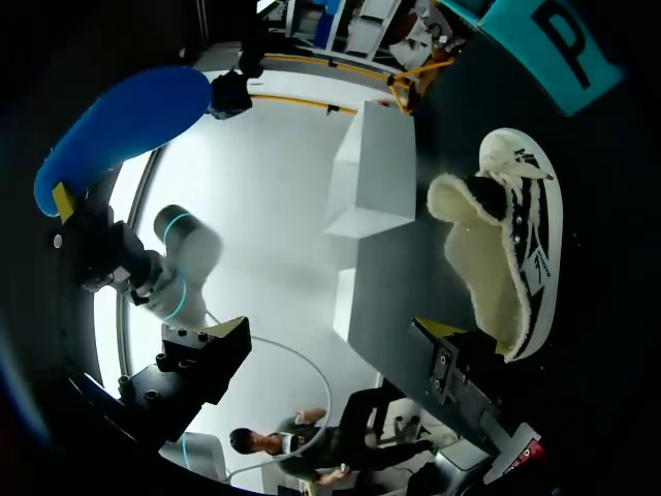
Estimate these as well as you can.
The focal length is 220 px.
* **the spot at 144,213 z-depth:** 4.7 feet
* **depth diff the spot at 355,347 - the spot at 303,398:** -2.8 feet
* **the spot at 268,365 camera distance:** 5.0 feet
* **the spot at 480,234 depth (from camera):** 0.6 feet
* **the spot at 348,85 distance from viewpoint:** 5.5 feet
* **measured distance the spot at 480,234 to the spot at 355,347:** 2.0 feet
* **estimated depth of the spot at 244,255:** 5.2 feet
